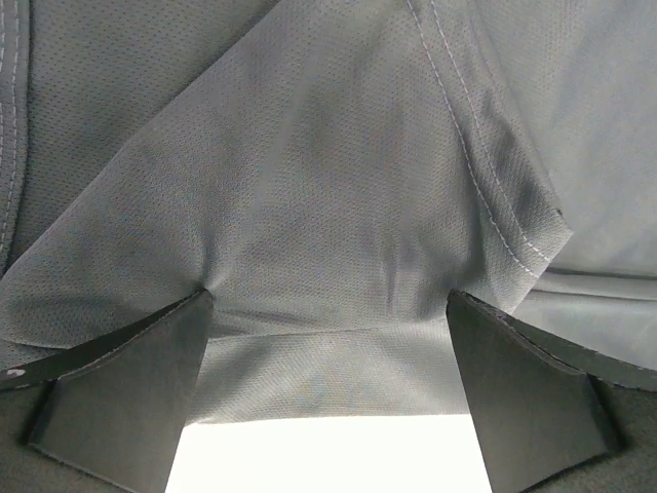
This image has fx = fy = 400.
* **the spot at pixel 245,207 depth (inches):** 5
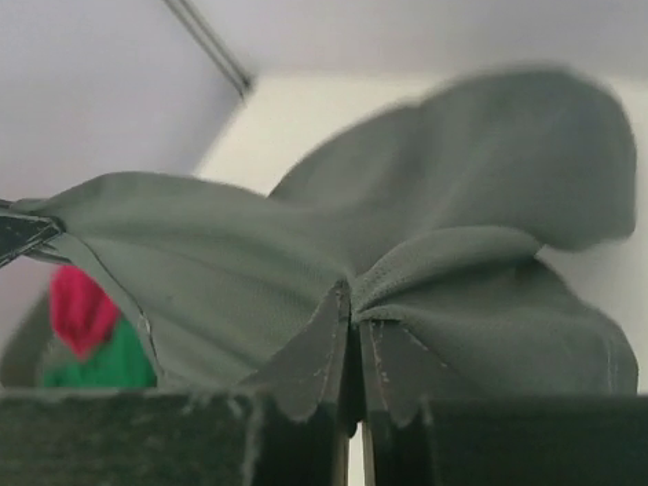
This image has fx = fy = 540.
* **the spot at pixel 125,61 depth (inches):** 35
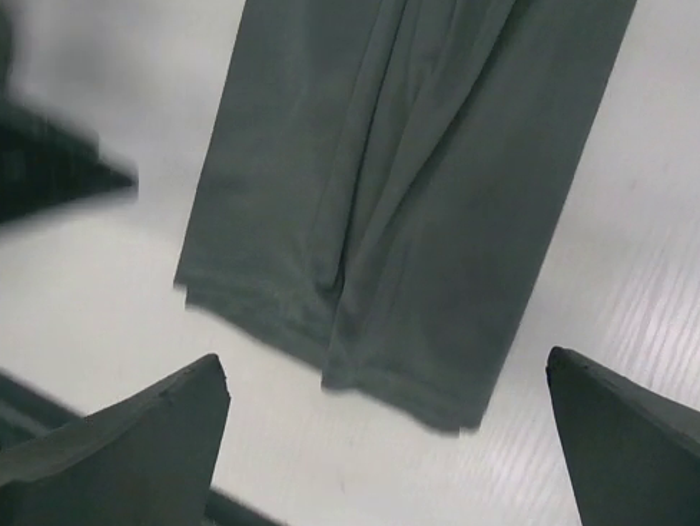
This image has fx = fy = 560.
* **the spot at pixel 311,331 depth (inches):** 13
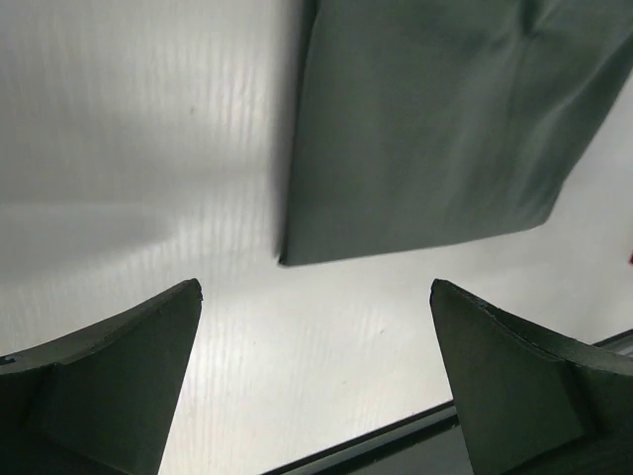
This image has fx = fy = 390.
* **the spot at pixel 200,48 depth (inches):** 6
